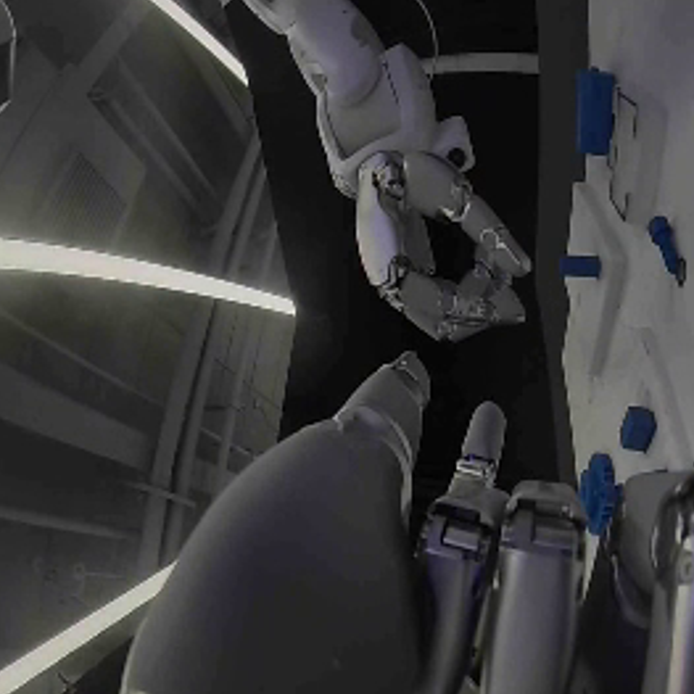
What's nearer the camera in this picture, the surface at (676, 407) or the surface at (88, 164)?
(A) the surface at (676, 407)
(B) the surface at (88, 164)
A
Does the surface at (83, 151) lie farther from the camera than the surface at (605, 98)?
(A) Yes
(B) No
A
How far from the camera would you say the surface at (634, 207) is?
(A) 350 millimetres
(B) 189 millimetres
B
